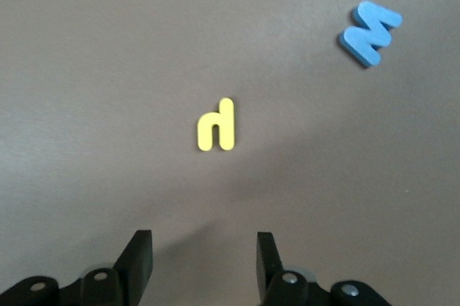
The blue a-like letter: nearer than 300mm to the end effector's fingertips?
[A] Yes
[B] No
A
